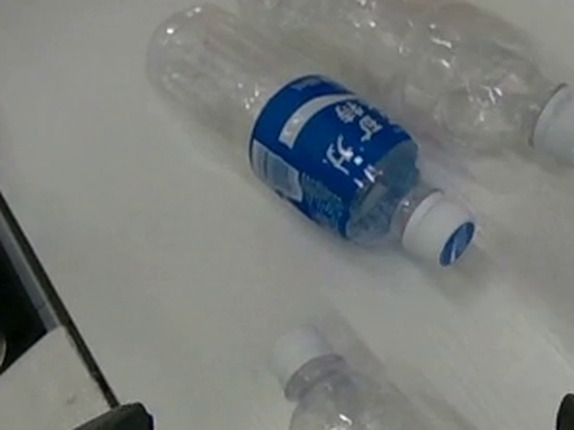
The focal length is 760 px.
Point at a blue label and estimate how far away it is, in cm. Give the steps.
Location: (319, 144)
Endpoints: (283, 197), (361, 100)
Apparent size = sqrt((361 - 283)**2 + (197 - 100)**2) = 124 px
Physical size ~ 6.0 cm
Depth = focal length * physical size / apparent size = 760 * 6.0 / 124 = 36.8 cm
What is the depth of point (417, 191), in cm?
35.8
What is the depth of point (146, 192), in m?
0.456
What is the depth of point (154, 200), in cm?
45.2
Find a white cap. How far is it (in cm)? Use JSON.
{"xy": [571, 125], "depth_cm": 33.7}
